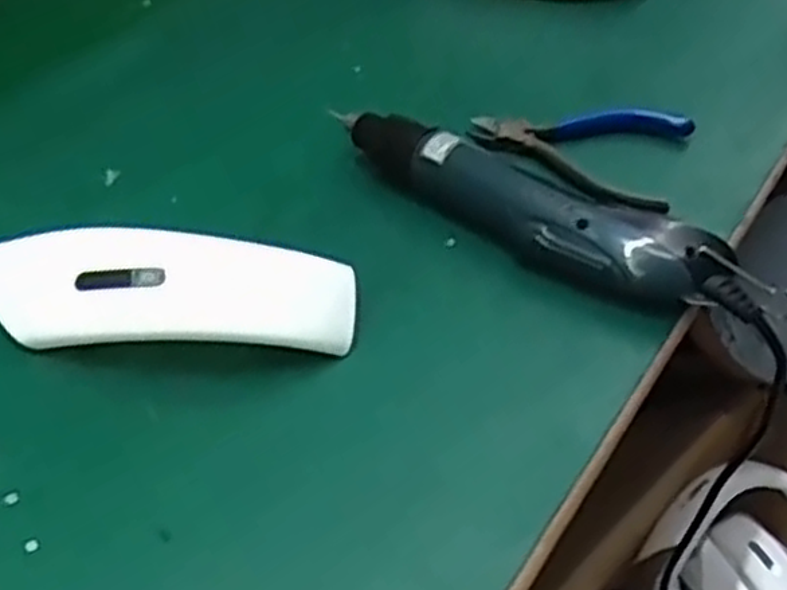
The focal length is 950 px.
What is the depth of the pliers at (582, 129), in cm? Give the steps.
Edge pixels: (472, 118), (695, 126)
Physical size parallel to the image plane ~ 12.5 cm
Size in pixels = sqrt((695 - 472)**2 + (126 - 118)**2) = 223 px
Distance = focal length * physical size / size in pixels = 950 * 12.5 / 223 = 53.3 cm
